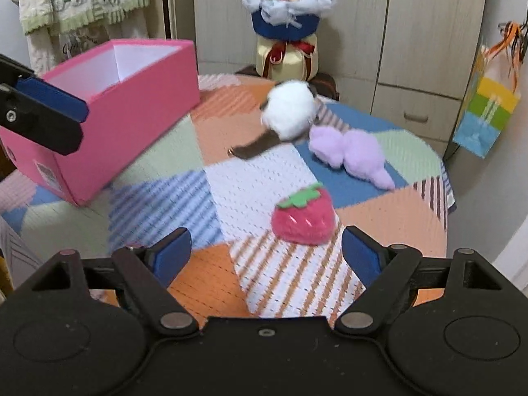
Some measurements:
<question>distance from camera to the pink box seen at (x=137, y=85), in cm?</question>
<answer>approximately 35.8 cm</answer>
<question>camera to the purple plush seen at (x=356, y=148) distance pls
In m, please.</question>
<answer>approximately 0.361 m</answer>
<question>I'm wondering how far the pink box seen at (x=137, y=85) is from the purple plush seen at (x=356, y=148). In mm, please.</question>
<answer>approximately 285 mm</answer>
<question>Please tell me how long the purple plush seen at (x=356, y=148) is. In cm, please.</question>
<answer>approximately 10.2 cm</answer>
